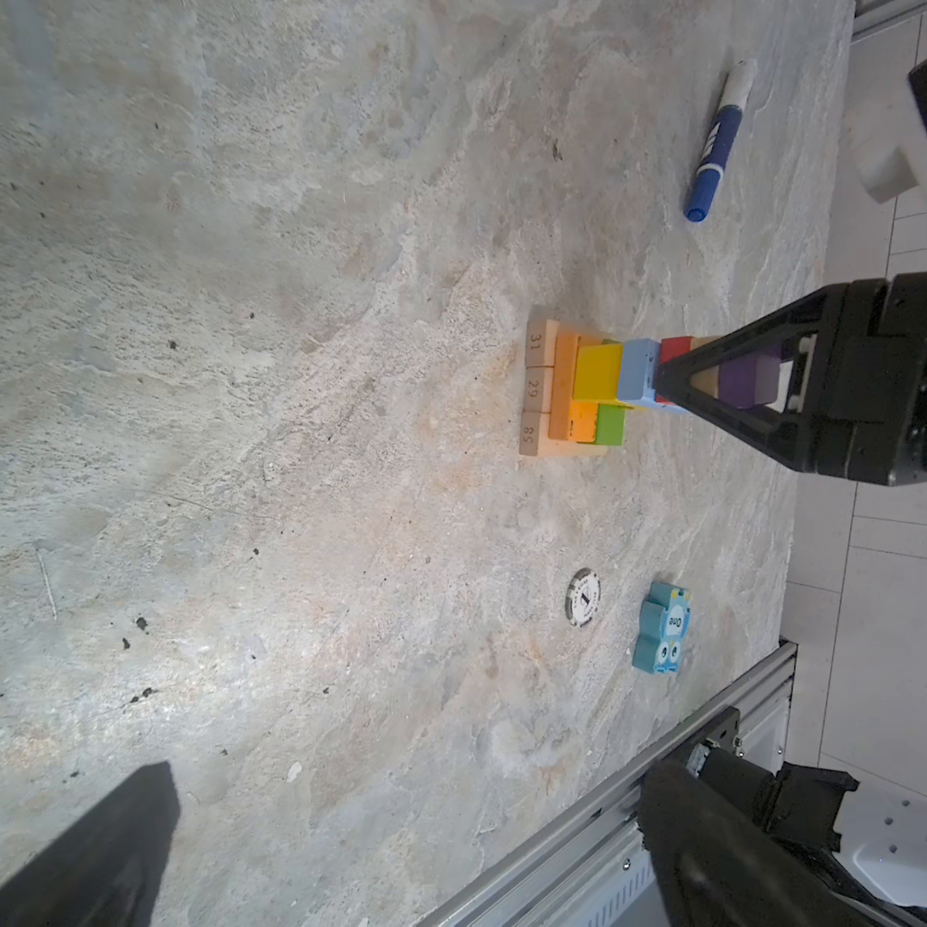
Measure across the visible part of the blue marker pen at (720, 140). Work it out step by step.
Real size ≈ 13.0 cm
Endpoints: (693, 222), (747, 59)
Apparent size = √((747 − 693)² + (222 − 59)²) = 172 px
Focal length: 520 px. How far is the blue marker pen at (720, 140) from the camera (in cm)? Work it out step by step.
Depth = focal length × real size ÷ apparent size = 520 × 13.0 ÷ 172 = 39.3 cm
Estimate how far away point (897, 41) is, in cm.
60.3
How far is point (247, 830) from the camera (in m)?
0.24
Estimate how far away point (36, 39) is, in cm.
16.0
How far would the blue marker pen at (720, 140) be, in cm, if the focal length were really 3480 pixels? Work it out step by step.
Depth = focal length × real size ÷ apparent size = 3480 × 13.0 ÷ 172 = 263.0 cm
